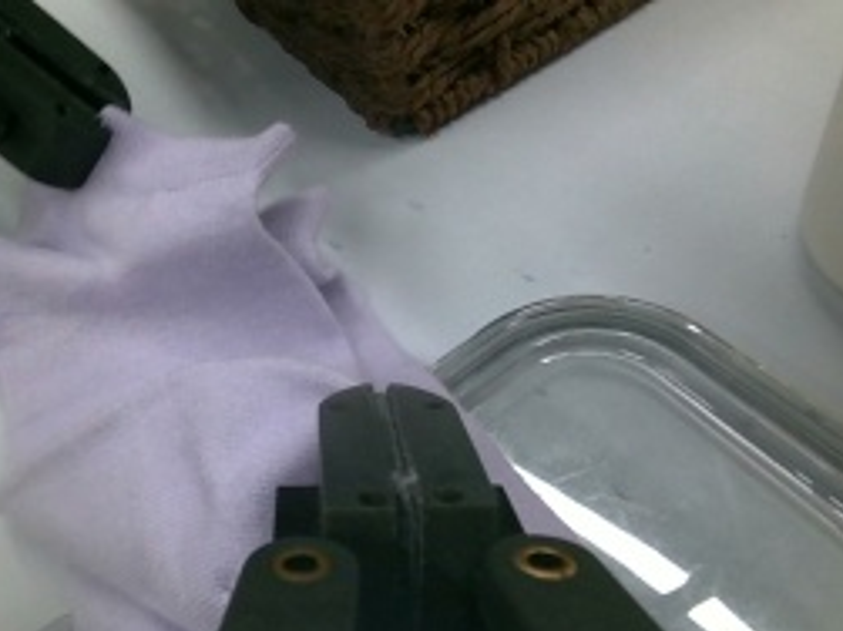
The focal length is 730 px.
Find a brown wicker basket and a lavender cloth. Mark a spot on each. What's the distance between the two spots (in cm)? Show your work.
Brown wicker basket: at (414, 58), depth ≈ 17.0 cm
Lavender cloth: at (162, 317), depth ≈ 16.3 cm
Offset across the image ≈ 8.4 cm
Depth offset = 17.0 - 16.3 = 0.7 cm
Total distance = √(offset across the image² + depth offset²) = √(8.4² + 0.7²) = 8.4 cm
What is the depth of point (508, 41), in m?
0.179
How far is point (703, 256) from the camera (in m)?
0.150
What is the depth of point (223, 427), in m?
0.127
